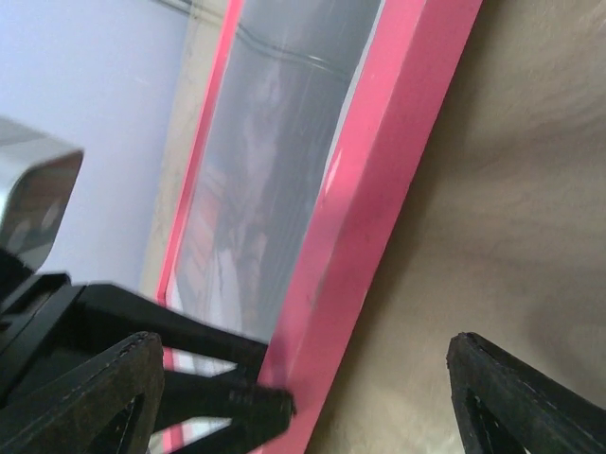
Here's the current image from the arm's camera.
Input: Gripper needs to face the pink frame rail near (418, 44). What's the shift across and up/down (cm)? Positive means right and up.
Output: [+3.2, +7.2]
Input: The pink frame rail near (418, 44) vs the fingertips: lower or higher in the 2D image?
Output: higher
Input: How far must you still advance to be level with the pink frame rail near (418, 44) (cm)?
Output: 4.8
